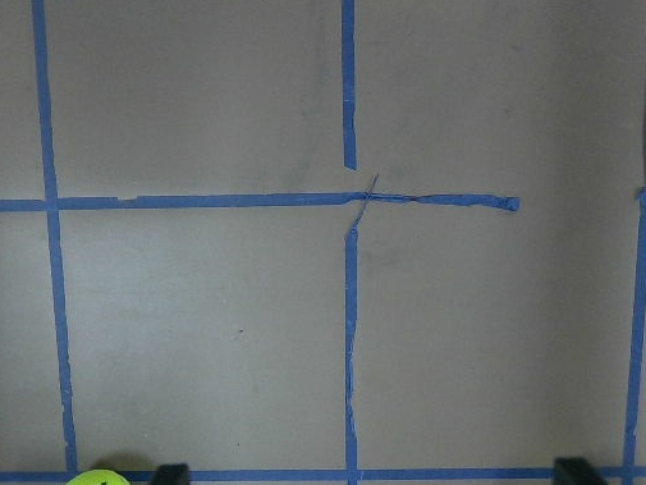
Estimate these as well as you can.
- the spot at <251, 367> depth value: 50.2 cm.
- the spot at <102, 37> z distance from camera: 47.3 cm.
- the spot at <308, 209> distance from lens: 48.6 cm.
- true distance the spot at <102, 37> to the spot at <308, 209>: 21.1 cm.
